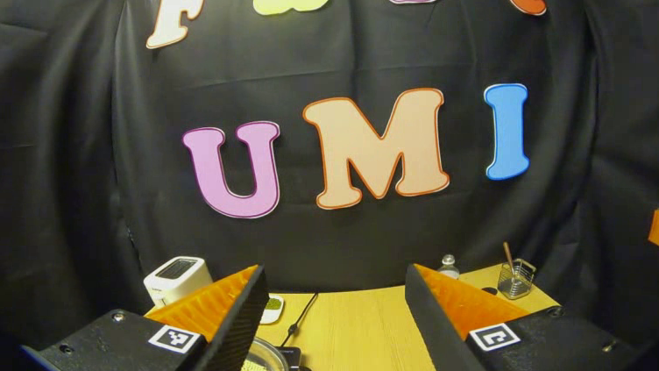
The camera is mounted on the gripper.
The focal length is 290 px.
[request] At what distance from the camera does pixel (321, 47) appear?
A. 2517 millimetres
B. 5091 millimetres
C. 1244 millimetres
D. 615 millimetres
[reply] D. 615 millimetres
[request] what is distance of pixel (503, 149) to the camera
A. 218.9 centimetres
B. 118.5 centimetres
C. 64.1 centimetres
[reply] C. 64.1 centimetres
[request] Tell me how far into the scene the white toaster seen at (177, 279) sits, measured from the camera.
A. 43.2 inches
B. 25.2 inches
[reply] B. 25.2 inches
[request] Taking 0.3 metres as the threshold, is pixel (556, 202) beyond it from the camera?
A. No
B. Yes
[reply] B. Yes
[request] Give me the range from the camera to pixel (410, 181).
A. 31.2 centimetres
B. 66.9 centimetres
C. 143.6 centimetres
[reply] B. 66.9 centimetres
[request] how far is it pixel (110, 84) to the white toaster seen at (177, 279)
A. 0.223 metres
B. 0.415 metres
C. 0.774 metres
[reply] C. 0.774 metres
